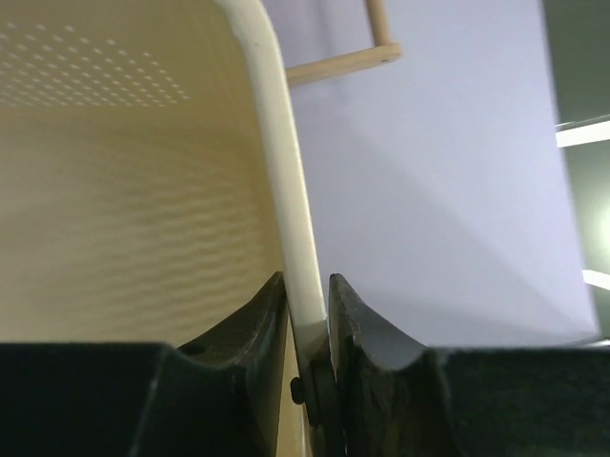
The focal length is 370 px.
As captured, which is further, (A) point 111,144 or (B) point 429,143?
(B) point 429,143

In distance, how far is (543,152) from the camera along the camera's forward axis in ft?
2.484

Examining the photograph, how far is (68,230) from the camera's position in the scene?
8.15 inches

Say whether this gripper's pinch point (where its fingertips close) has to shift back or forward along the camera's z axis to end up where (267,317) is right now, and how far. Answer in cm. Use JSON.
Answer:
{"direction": "back", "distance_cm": 5.4}

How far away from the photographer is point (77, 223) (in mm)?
208

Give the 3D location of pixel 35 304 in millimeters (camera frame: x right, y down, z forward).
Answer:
(-151, 39, 204)

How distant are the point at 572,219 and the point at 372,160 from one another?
17.50 inches

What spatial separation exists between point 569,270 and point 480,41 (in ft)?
1.673

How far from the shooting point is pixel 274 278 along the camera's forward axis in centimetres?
13.2

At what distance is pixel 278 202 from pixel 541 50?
0.863m

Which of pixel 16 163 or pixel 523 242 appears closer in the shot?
pixel 16 163

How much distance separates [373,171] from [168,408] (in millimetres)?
734

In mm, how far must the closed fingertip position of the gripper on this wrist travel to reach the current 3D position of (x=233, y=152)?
97

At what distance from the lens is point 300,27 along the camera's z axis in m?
0.697

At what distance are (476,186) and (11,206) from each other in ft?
2.467

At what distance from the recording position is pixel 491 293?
2.558ft

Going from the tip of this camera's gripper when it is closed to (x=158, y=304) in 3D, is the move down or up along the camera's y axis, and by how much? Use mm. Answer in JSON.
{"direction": "down", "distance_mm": 22}

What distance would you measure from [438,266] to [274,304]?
2.359 feet

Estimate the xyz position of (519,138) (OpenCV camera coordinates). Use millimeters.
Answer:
(430, -192, 751)

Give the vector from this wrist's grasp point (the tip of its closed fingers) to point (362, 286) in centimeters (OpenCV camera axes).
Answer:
(11.1, 9.0, 61.3)

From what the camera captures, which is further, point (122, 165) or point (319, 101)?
point (319, 101)

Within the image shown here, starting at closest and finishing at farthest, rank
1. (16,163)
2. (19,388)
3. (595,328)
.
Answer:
1. (19,388)
2. (16,163)
3. (595,328)

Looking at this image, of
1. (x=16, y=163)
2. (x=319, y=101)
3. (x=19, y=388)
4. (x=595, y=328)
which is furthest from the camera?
(x=595, y=328)

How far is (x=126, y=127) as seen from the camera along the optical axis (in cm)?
20.9

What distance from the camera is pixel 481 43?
0.727 metres

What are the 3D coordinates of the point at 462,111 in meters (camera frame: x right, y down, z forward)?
(0.307, -0.241, 0.739)

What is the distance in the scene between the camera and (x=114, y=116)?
0.208 meters
